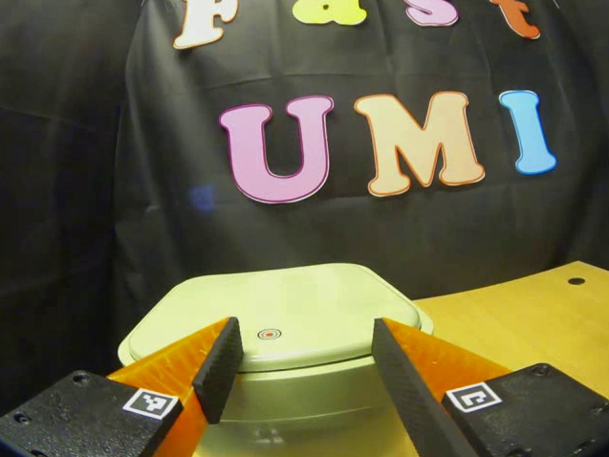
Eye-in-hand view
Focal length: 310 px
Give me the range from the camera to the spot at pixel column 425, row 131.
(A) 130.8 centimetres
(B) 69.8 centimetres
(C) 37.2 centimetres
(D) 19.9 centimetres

B

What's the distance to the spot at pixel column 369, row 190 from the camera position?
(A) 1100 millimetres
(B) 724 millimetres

B

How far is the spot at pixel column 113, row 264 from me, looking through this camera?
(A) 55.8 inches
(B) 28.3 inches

B

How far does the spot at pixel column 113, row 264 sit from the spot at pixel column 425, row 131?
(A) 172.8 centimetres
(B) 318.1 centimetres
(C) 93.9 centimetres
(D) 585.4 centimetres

C

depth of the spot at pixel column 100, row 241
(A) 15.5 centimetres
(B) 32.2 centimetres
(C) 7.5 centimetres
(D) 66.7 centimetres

D

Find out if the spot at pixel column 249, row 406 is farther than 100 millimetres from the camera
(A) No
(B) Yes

B

